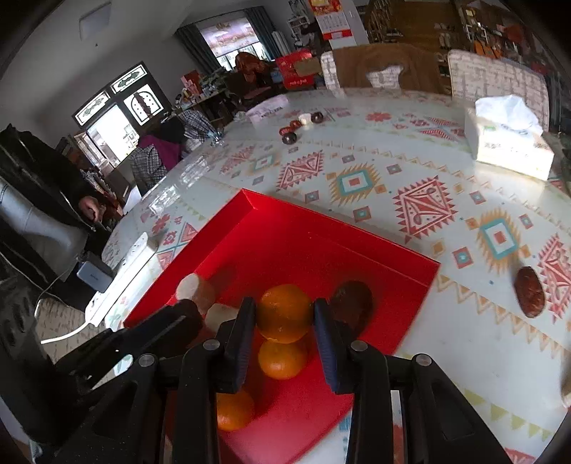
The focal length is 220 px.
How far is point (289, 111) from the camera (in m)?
0.522
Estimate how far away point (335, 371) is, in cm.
6.8
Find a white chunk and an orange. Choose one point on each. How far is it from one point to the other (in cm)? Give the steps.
White chunk: pixel (193, 287), depth: about 19.7 cm
Orange: pixel (284, 311), depth: about 10.9 cm
Offset in the image plane: about 8.7 cm
Depth offset = 19.7 - 10.9 = 8.8 cm
Total distance = sqrt(offset in the image plane^2 + depth offset^2) = sqrt(8.7^2 + 8.8^2) = 12.4 cm
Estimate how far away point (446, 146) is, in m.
0.226
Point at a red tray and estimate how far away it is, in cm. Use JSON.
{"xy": [260, 242], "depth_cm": 24.1}
